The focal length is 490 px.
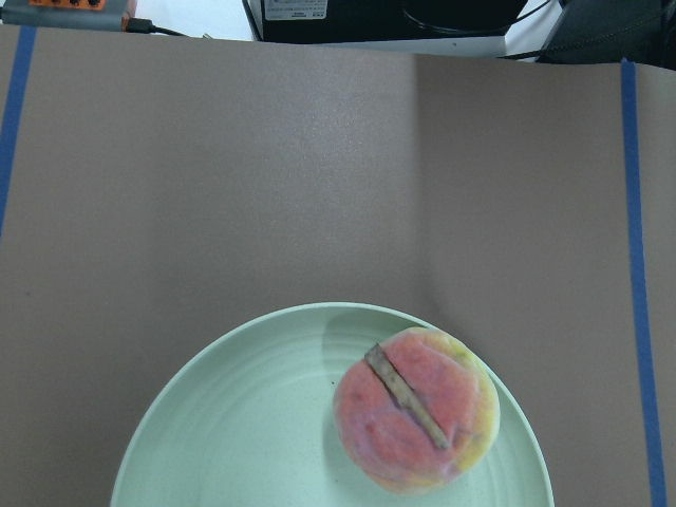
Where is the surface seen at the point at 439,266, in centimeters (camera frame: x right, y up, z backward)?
(6.5, -1.0, -31.0)

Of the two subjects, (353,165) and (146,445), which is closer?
(146,445)

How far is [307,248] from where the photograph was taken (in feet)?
0.999

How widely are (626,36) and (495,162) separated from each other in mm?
225

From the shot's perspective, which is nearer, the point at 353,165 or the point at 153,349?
the point at 153,349

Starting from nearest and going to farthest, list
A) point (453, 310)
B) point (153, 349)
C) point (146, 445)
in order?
point (146, 445) → point (153, 349) → point (453, 310)

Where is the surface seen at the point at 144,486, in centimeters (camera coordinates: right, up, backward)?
(-9.9, -12.0, -24.9)

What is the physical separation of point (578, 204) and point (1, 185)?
1.204ft

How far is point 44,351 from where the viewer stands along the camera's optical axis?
278 millimetres

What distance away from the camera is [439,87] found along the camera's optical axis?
1.100 ft

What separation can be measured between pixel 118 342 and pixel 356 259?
5.86 inches

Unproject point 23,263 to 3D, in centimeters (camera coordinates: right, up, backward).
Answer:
(-18.5, -0.7, -28.6)

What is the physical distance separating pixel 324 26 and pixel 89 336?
0.308m

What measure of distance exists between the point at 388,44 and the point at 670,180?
0.834 ft

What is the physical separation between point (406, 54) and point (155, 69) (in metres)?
0.168

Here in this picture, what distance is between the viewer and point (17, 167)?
296 millimetres

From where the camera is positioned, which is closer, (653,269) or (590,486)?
(590,486)

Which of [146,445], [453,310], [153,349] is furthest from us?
[453,310]

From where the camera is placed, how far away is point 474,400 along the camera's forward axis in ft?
0.725

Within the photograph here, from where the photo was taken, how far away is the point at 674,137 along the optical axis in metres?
0.346

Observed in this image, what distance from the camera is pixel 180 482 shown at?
0.259 metres

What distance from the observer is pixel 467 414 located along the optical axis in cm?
21.9

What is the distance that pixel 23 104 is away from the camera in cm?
30.4
